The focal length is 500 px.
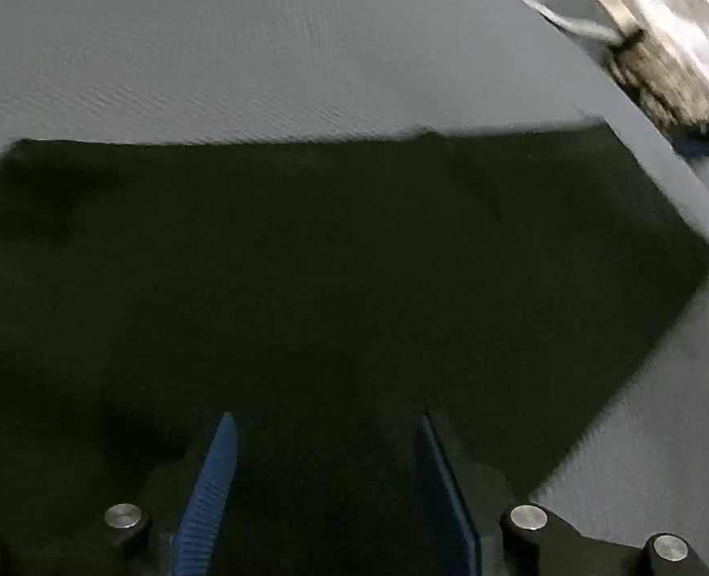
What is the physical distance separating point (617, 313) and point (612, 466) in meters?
0.12

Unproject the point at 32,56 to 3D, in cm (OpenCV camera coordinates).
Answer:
(-20.4, -15.1, 24.9)

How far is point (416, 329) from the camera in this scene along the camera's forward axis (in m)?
0.24

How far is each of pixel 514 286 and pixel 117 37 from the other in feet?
1.00

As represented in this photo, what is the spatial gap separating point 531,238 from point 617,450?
0.15 metres

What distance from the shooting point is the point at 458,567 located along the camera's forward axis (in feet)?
0.25

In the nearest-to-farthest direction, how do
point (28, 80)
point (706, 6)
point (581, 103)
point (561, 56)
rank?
point (28, 80) < point (581, 103) < point (561, 56) < point (706, 6)

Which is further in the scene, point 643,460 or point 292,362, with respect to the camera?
point 643,460

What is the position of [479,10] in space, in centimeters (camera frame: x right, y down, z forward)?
(16.3, -35.0, 55.4)

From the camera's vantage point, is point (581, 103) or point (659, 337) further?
point (581, 103)

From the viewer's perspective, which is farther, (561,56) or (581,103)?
(561,56)

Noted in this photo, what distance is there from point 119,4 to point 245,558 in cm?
37.5

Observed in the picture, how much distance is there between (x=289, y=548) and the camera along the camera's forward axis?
6.56 inches

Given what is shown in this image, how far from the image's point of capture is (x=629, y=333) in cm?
31.8

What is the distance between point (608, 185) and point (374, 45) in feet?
0.81

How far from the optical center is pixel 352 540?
17.7cm

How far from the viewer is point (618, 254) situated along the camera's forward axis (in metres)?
0.36

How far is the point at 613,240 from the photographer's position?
0.37 m

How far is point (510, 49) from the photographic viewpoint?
1.686 ft

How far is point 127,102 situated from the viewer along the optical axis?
0.839 feet

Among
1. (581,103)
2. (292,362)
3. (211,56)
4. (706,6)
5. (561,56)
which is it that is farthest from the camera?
(706,6)

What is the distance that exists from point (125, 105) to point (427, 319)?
0.677 feet

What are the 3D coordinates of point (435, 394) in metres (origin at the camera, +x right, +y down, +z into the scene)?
(0.038, 0.049, 0.230)
